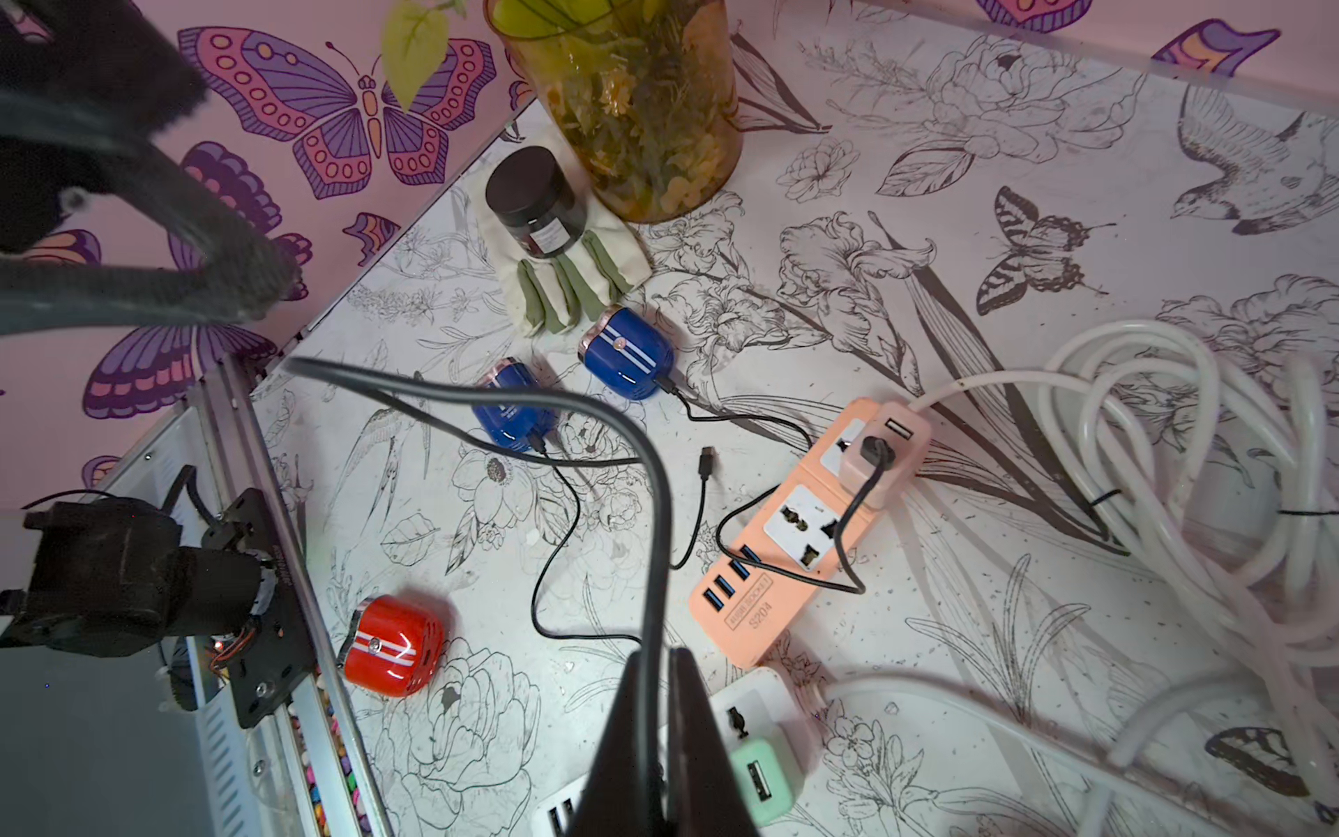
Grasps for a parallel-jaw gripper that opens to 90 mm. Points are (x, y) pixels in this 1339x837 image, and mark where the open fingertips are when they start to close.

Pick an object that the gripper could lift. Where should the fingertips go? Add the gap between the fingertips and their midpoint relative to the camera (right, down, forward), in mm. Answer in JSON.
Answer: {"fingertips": [[381, 700], [424, 591]], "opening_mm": 71, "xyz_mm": [-188, 162, 349]}

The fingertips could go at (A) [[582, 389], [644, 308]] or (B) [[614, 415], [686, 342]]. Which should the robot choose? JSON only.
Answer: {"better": "A", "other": "blocked"}

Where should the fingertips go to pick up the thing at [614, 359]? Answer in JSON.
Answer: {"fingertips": [[582, 370], [683, 359]]}

